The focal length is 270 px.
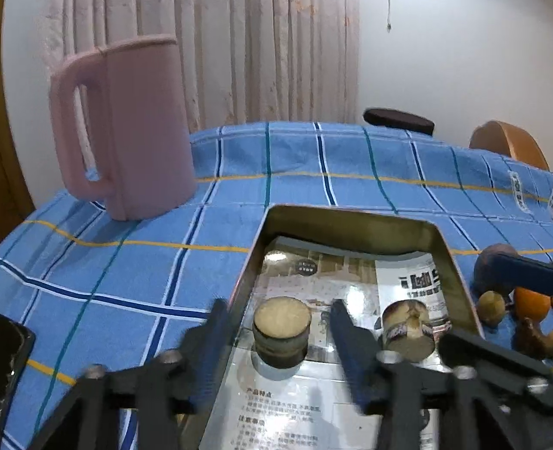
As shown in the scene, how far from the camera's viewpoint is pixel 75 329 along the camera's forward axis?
0.154 m

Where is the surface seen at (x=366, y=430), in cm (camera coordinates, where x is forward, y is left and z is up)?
(10.9, -5.1, -11.4)

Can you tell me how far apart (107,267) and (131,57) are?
21.6cm

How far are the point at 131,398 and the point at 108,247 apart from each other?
23.3cm

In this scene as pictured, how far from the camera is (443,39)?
5.277ft

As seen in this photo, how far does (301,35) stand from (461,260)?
5.616 ft

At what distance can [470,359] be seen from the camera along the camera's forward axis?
0.070m

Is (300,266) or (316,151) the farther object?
(316,151)

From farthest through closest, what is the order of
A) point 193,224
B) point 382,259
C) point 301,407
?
point 193,224, point 382,259, point 301,407

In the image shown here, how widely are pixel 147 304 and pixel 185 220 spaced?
0.124 meters

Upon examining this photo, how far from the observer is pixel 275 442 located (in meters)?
0.106

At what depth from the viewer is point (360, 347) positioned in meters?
0.080

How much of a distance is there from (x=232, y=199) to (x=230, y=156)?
10.1 centimetres

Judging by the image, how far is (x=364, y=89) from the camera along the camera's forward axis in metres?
2.280

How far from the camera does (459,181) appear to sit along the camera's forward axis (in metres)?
0.356

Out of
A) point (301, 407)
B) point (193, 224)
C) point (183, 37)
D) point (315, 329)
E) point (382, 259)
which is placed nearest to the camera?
point (301, 407)

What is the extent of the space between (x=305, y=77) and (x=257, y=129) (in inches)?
57.37

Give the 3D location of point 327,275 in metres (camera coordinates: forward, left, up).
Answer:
(0.214, -0.043, -0.042)

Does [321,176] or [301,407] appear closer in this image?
[301,407]

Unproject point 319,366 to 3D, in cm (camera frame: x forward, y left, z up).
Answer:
(14.7, -2.7, -8.8)

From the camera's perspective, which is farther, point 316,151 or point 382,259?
point 316,151

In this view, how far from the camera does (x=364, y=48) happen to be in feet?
6.719

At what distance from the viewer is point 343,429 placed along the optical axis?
0.364 feet
